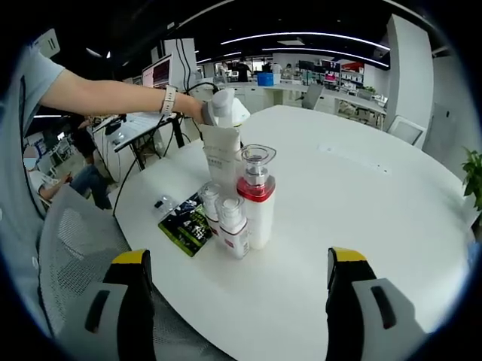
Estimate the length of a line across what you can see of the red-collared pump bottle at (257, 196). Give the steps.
Physical span ≈ 3.7 cm
Edge pixels: (241, 196), (274, 197)
Apparent span = √((274 − 241)² + (197 − 196)²) = 33 px
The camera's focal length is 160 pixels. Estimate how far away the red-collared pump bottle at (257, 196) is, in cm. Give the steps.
Distance = focal length × physical span / apparent span = 160 × 3.7 / 33 = 17.9 cm
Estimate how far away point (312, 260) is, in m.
0.207
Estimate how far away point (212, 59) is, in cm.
435.7
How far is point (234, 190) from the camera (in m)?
0.181
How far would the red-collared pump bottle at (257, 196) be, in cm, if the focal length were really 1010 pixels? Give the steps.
Distance = focal length × physical span / apparent span = 1010 × 3.7 / 33 = 113.2 cm
